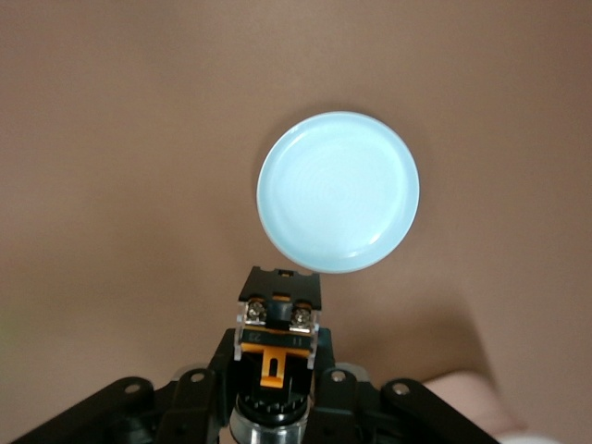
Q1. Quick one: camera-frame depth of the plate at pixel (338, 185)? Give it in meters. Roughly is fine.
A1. 0.42 m

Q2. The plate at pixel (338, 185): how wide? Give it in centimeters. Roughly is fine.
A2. 19 cm

